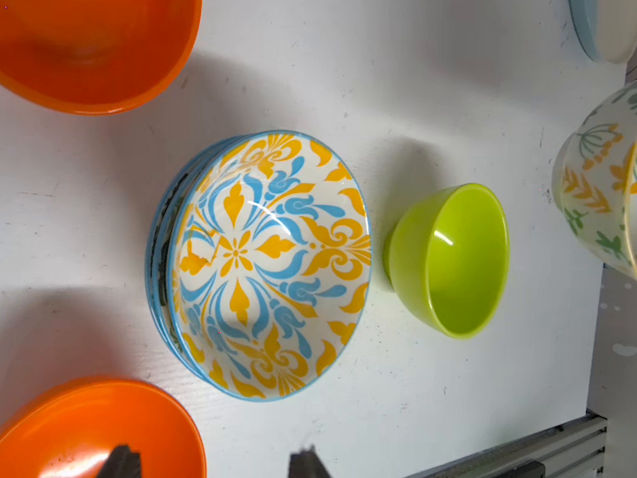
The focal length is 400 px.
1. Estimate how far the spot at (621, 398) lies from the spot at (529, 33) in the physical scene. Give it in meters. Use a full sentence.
Between the spot at (529, 33) and the spot at (621, 398), the distance is 0.544 meters.
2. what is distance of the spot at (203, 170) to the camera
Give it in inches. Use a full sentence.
Seen from the camera, the spot at (203, 170) lies at a depth of 6.4 inches.
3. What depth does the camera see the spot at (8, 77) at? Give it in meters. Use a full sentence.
The estimated depth of the spot at (8, 77) from the camera is 0.126 meters.
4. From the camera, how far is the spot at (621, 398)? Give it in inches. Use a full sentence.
From the viewpoint of this photo, the spot at (621, 398) is 29.3 inches away.
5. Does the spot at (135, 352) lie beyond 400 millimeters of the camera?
no
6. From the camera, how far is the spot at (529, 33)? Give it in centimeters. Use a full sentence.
Relative to the camera, the spot at (529, 33) sits at a depth of 50.7 centimeters.
